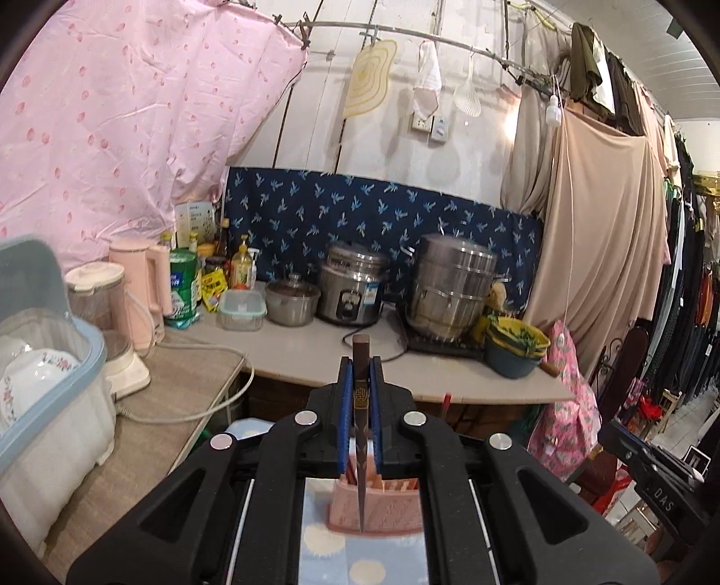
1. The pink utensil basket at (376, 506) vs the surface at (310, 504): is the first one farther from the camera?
Nope.
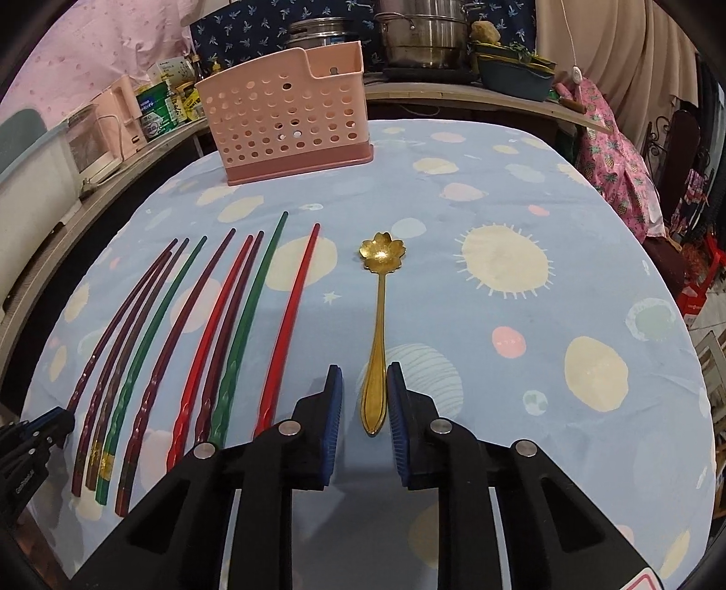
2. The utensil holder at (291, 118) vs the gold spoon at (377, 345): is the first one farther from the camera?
Yep.
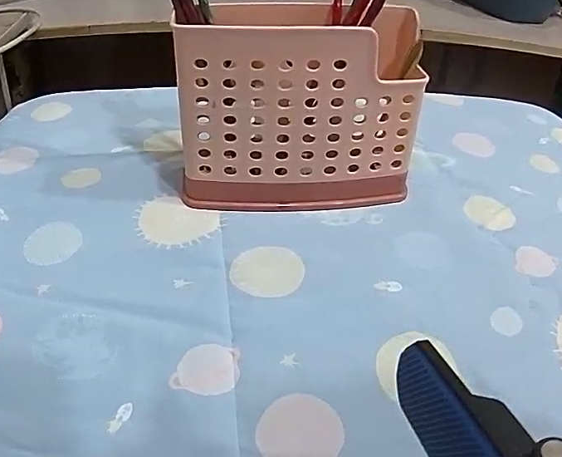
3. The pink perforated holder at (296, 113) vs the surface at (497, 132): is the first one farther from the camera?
Nope.
